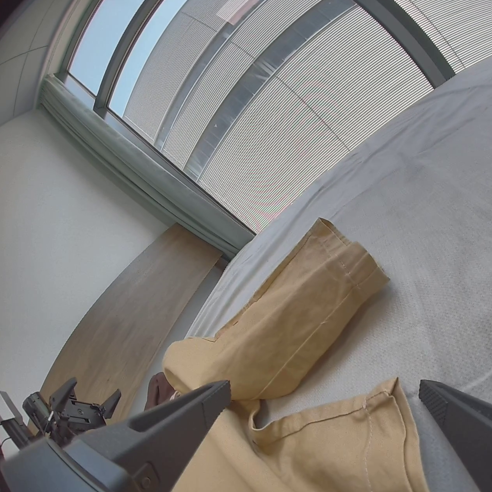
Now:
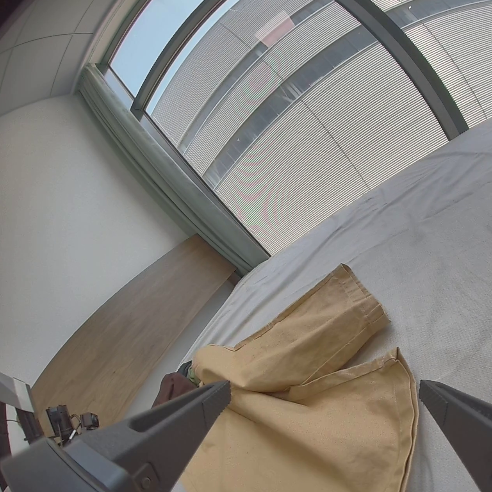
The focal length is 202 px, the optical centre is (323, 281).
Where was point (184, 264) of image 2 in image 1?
[166, 257]
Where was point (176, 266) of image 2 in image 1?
[159, 260]
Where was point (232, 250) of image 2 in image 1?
[215, 234]
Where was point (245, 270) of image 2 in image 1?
[232, 253]
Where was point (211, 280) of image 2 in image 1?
[197, 269]
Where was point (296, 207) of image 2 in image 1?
[277, 179]
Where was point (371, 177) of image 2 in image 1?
[354, 136]
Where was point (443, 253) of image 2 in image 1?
[454, 180]
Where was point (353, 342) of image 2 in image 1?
[332, 317]
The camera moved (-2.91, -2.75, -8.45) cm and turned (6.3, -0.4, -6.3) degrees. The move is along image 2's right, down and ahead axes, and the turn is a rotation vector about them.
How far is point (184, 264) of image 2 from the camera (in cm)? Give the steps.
Match in image 1: (166, 257)
Lens distortion: too large to triangulate
Depth ≈ 110.2 cm
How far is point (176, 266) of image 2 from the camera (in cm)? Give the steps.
Match in image 1: (159, 260)
Lens distortion: too large to triangulate
Depth ≈ 105.7 cm
